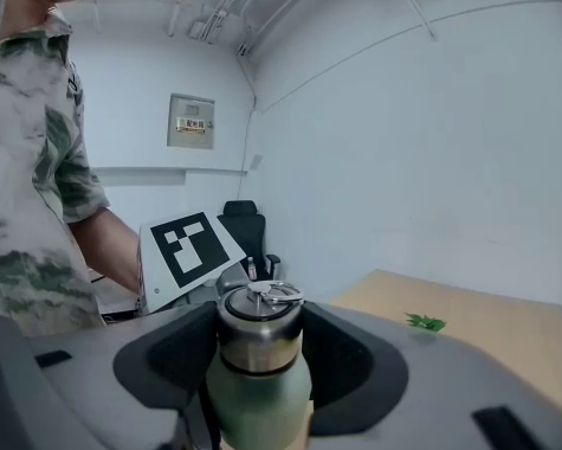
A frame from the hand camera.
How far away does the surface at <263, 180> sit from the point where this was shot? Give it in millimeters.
Close to 2089 mm.
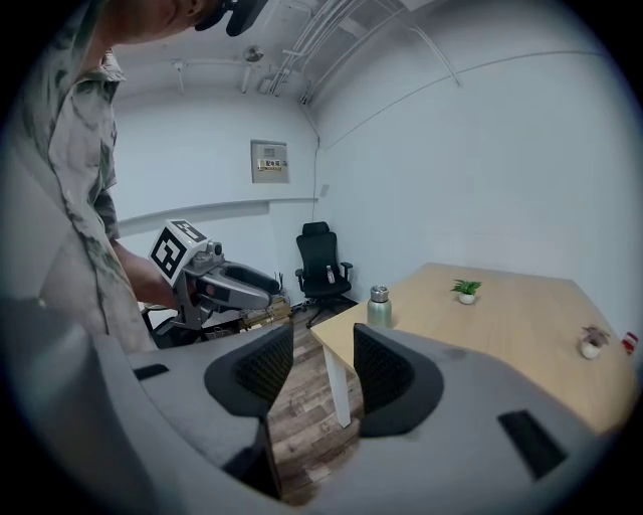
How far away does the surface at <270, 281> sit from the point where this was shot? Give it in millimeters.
Close to 273 mm.
